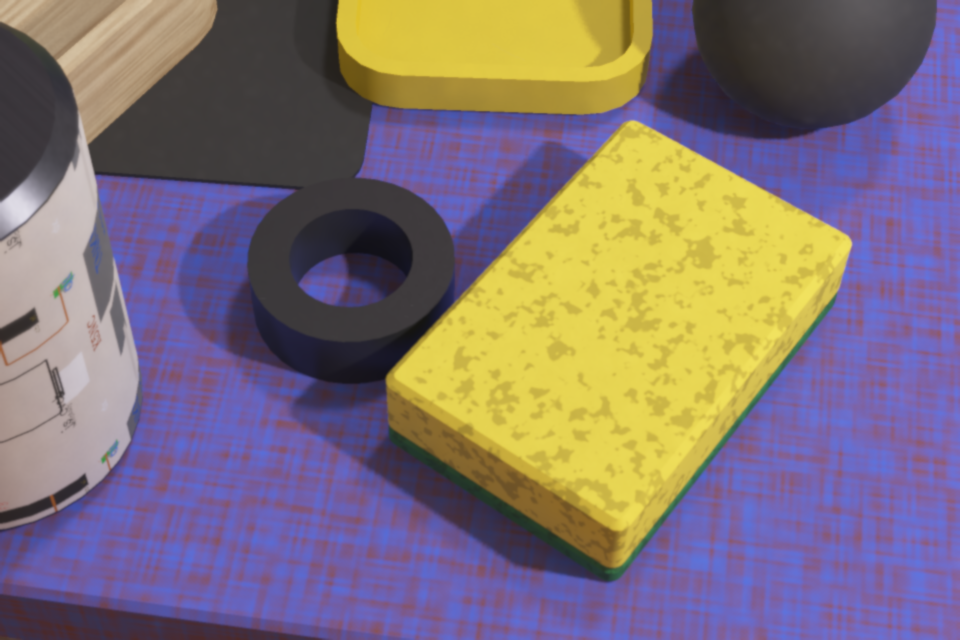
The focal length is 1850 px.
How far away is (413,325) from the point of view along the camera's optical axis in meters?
0.47

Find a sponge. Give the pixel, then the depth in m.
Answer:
[616, 346], 0.451 m

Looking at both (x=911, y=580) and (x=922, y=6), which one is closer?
(x=911, y=580)

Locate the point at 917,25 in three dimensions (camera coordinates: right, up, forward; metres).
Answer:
(0.116, 0.078, 0.490)

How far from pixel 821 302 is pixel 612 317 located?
5.9 centimetres

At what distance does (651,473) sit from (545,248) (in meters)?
0.07

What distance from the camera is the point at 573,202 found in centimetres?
47.7

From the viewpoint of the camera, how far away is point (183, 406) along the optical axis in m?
0.47

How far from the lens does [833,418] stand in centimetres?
47.3

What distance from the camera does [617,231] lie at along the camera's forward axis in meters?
0.47

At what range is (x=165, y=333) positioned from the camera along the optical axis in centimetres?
48.5

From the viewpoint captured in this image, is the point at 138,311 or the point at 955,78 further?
the point at 955,78

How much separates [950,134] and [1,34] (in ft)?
0.90

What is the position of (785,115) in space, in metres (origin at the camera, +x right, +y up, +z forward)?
(0.083, 0.056, 0.503)

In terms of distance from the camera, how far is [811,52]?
0.48m

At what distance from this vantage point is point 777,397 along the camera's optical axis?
1.562 feet

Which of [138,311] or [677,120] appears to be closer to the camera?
[138,311]

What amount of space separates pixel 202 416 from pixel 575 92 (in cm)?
14.2
